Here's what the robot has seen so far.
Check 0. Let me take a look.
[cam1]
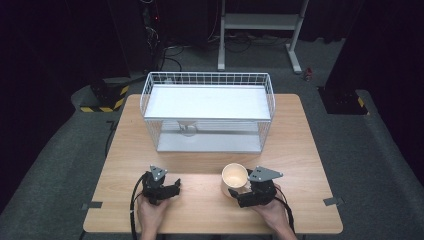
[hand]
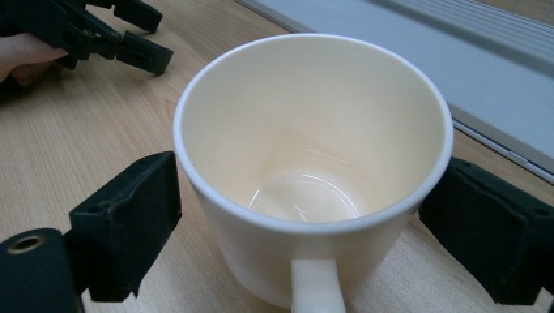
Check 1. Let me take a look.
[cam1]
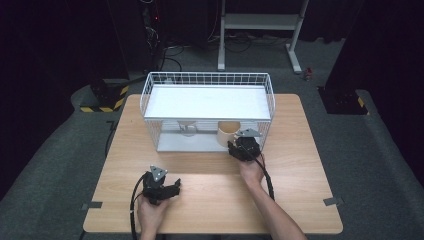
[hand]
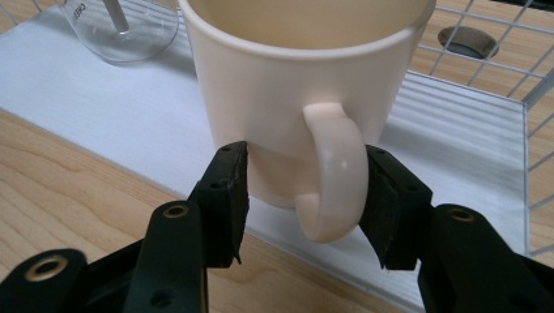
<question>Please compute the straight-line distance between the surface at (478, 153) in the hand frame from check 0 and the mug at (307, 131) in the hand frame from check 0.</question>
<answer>Around 130 mm</answer>
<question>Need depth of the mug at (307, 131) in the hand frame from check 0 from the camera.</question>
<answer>Around 130 mm</answer>
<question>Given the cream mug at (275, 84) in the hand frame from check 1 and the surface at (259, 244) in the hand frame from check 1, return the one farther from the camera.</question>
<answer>The surface at (259, 244) in the hand frame from check 1</answer>
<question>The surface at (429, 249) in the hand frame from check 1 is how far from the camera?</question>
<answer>Around 69 mm</answer>
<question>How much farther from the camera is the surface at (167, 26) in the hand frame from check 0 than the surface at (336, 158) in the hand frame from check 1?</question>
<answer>236 mm</answer>
